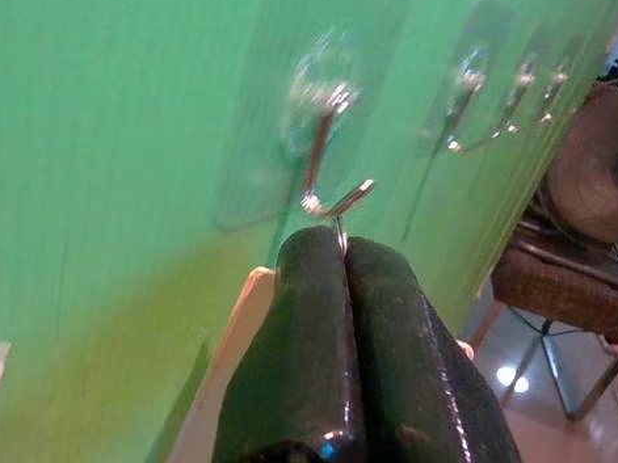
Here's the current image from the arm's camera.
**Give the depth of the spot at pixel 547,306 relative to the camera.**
1297 mm.

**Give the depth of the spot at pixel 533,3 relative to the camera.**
212 mm.

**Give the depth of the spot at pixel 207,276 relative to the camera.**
112 mm.

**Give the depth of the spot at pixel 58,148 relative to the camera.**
69 mm.

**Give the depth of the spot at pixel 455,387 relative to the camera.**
63 mm.

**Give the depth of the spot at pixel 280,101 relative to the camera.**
104 mm.

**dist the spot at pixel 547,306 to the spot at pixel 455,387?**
1362 mm.

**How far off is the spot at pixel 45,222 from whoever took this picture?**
74 mm.

